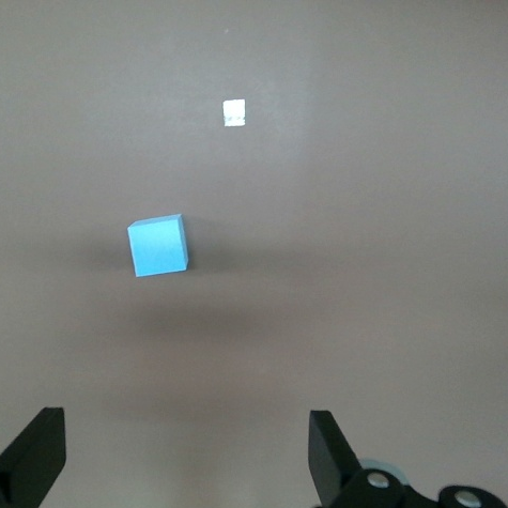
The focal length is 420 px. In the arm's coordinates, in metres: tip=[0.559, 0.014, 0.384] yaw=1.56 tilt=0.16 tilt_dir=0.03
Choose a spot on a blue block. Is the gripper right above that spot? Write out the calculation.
Blue block: at (158, 237)
Going straight down, the gripper lands at: (205, 235)
Offset right in the picture ≈ -0.054 m
Offset up in the picture ≈ 0.006 m
Picture right, in the arm's axes = (cos(yaw), sin(yaw)) = (cos(1.56), sin(1.56)) = (0.011, 1.000)
Picture up, in the arm's axes = (-sin(yaw), cos(yaw)) = (-1.000, 0.011)
Move = offset right · picture right + offset up · picture up = -0.054 · (0.011, 1.000) + 0.006 · (-1.000, 0.011) = (-0.007, -0.054) m
Target = tip + move = (0.559, 0.014) + (-0.007, -0.054) = (0.552, -0.040) m
Length of the move = √((-0.007)² + (-0.054)²) = 0.054 m
Lined up (within 0.02 m)? 0.054 ≥ 0.02, so no
